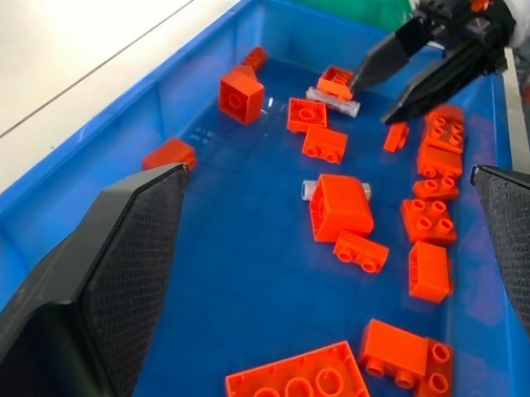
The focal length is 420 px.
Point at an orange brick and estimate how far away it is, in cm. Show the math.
Location: (354, 249)
Endpoints: (337, 242), (384, 262)
Apparent span = √((384 - 337)² + (262 - 242)²) = 51 px
Actual span ≈ 2.9 cm
Distance from the camera = focal length × actual span / apparent span = 420 × 2.9 / 51 = 23.9 cm
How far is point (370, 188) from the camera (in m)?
0.282
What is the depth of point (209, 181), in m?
0.273
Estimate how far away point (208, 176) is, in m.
0.276
